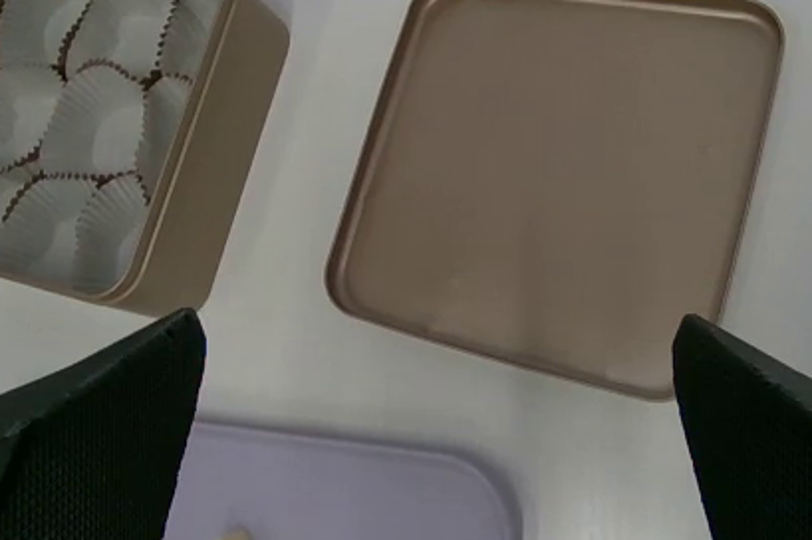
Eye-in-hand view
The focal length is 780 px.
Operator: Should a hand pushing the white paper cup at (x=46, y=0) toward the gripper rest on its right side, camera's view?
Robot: no
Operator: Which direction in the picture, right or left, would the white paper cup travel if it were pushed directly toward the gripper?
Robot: right
